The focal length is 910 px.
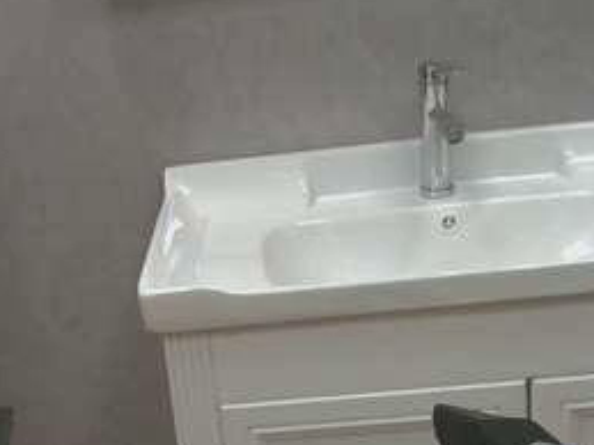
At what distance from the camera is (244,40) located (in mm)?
1325

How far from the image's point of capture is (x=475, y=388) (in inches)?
38.69

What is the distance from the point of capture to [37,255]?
1.397 meters

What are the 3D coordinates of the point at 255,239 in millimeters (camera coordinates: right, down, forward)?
(-58, 23, 1222)

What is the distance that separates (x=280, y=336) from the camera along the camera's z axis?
95.6 cm

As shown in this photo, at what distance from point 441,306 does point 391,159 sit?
1.486 feet

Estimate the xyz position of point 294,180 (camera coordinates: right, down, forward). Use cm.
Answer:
(-0.7, -6.3, 135.0)

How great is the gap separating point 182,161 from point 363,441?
555 mm

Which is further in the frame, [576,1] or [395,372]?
[576,1]

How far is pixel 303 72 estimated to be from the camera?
1.345m

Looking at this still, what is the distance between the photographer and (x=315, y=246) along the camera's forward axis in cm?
128.3

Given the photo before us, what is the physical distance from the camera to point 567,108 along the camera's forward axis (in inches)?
54.72

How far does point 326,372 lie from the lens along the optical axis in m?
0.971

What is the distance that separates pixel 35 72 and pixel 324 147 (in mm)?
450

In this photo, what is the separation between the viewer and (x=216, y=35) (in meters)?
1.319

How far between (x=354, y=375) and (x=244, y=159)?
0.491 metres

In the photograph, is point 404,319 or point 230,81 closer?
point 404,319

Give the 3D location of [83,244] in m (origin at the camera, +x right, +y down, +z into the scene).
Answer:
(-0.338, 0.035, 1.397)

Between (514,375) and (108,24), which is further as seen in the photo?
(108,24)

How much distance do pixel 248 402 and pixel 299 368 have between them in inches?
2.66

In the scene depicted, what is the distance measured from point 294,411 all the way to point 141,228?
0.503 metres
